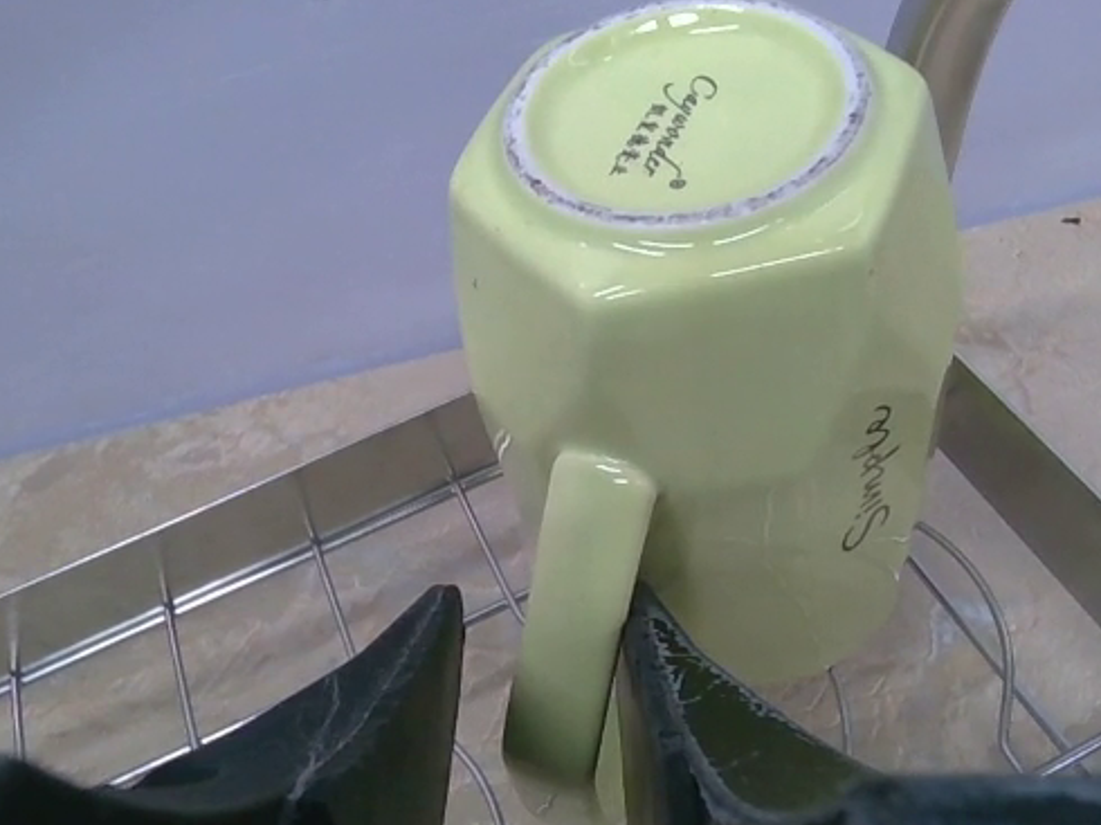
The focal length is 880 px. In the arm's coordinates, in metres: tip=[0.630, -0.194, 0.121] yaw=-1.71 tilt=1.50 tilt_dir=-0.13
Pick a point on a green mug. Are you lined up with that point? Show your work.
Green mug: pixel (706, 241)
Spot straight below the gripper: (607, 782)
Error right in the picture ≈ 0.031 m
Error up in the picture ≈ 0.009 m
Picture right, in the arm's axes = (cos(yaw), sin(yaw)) = (cos(-1.71), sin(-1.71)) = (-0.139, -0.990)
Picture up, in the arm's axes = (-sin(yaw), cos(yaw)) = (0.990, -0.139)
Move = error right · picture right + error up · picture up = 0.031 · (-0.139, -0.990) + 0.009 · (0.990, -0.139) = (0.005, -0.032) m
New position = tip + move = (0.630, -0.194) + (0.005, -0.032) = (0.635, -0.226) m
Length of the move = √(0.005² + (-0.032)²) = 0.032 m
Lined up (within 0.02 m)? 0.032 ≥ 0.02, so no
